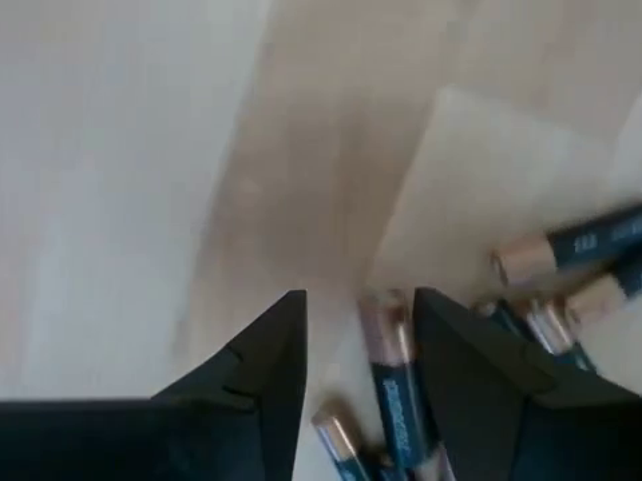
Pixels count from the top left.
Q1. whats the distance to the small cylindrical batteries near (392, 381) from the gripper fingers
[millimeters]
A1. 23 mm.

